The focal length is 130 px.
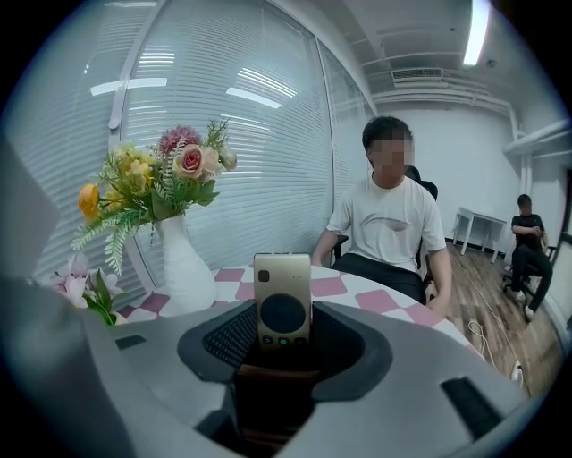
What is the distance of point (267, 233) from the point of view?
1.929 feet

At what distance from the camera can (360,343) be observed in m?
0.05

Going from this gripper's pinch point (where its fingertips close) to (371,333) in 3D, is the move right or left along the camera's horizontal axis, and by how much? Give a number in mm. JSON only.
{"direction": "right", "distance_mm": 49}

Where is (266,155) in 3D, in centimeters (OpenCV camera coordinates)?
(-7.7, -32.0, 50.7)

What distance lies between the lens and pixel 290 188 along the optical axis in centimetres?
63.3

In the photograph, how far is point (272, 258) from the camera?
101mm

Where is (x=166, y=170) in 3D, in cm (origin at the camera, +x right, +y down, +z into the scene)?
(-15.9, -8.4, 13.7)

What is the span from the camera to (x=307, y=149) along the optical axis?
2.202 ft

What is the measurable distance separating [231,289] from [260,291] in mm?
266

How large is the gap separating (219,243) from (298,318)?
1.390 ft

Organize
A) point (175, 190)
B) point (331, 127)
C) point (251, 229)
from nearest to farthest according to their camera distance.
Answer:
point (175, 190), point (251, 229), point (331, 127)

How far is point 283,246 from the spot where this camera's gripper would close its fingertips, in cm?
56.6

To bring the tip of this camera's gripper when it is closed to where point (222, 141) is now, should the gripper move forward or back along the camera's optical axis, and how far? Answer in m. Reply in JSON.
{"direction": "forward", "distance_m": 0.067}

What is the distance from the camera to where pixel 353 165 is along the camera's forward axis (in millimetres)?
1160

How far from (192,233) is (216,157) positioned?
29.8cm

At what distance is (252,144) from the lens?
1.481 ft

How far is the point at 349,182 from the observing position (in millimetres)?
1137

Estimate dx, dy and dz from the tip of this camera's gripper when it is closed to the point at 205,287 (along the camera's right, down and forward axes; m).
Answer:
(-0.154, 0.056, 0.130)

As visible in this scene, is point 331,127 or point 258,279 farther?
point 331,127

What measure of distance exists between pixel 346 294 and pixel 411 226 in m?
0.49

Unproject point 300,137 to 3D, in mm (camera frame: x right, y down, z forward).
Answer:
(79, -503, 621)

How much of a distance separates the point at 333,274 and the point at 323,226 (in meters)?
0.62

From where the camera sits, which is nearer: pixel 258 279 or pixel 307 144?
pixel 258 279

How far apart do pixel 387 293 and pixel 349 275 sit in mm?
109

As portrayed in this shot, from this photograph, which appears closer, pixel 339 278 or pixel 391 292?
pixel 391 292

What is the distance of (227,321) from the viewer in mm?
66

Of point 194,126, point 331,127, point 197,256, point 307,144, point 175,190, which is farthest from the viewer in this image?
point 331,127
